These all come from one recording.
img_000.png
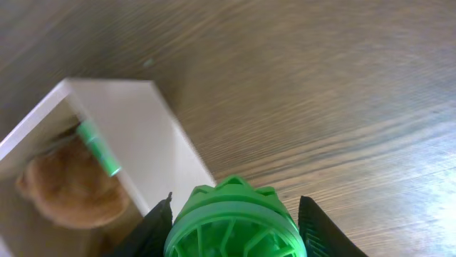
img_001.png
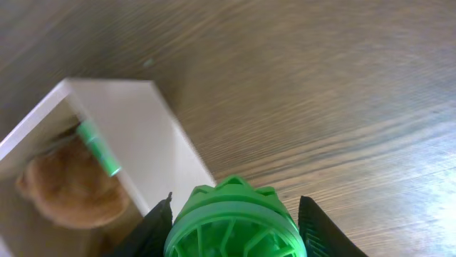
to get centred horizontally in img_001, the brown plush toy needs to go right.
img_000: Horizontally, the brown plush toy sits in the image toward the left.
